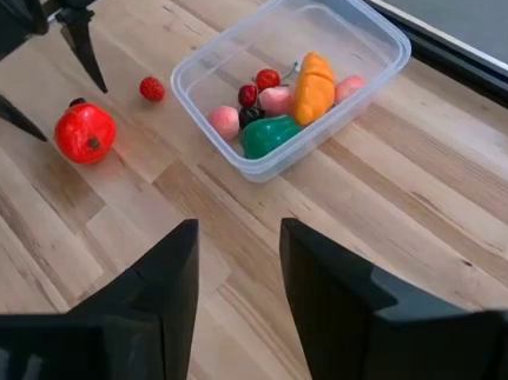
Need the left-right offset of the small red berry at [151, 87] wrt the fingertips. Answer in metres. Roughly is fine.

0.07 m to the left.

Along the tool's pointing axis, how far past the tip is the small red berry at [151, 87]? Answer in metres. Roughly is fine.

0.32 m.

